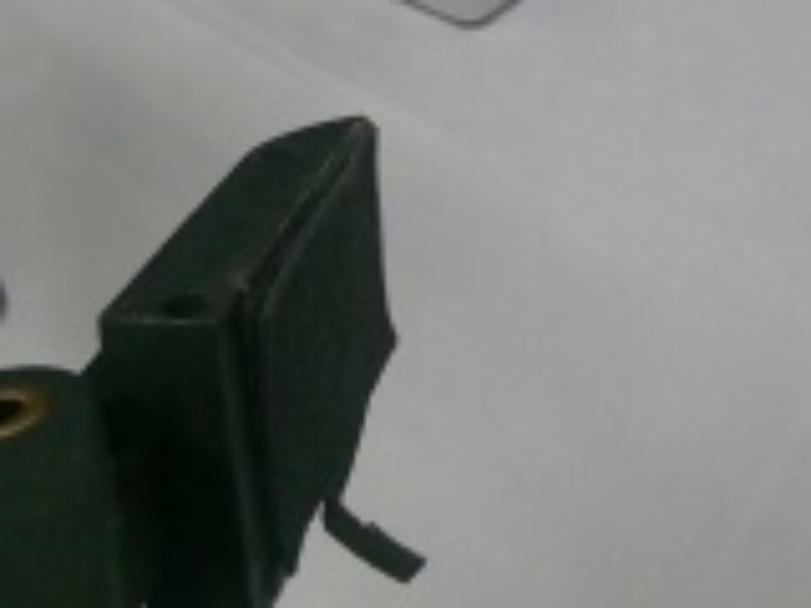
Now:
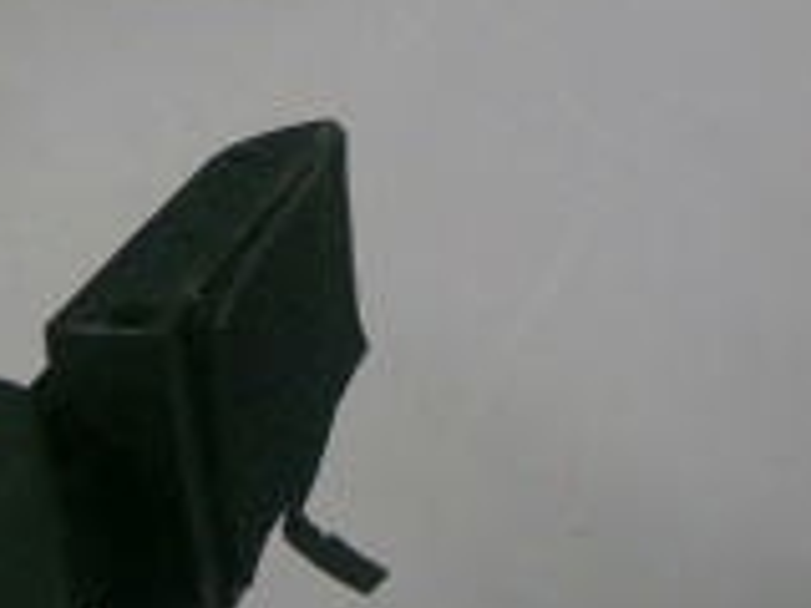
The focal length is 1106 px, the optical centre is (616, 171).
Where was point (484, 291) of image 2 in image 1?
[696, 485]
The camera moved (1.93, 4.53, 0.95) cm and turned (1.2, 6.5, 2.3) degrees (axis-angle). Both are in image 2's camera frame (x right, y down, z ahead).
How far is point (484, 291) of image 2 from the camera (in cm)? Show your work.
Same point in image 1: (696, 485)
Lens distortion: small
Corrected for the turn = (696, 485) rotated by (-1.2, -6.5, -2.3) degrees = (584, 508)
Shift in y = 508 - 291 = 217 px
Pixels from centre = 508 - 171 = 337 px
Depth = (focal length · move down - pixels from centre · move ahead) / shift = (1106 · 4.53 - 337 · 0.95) / 217 = (5010.18 - 320.15) / 217 = 4690.03 / 217 = 21.6 cm
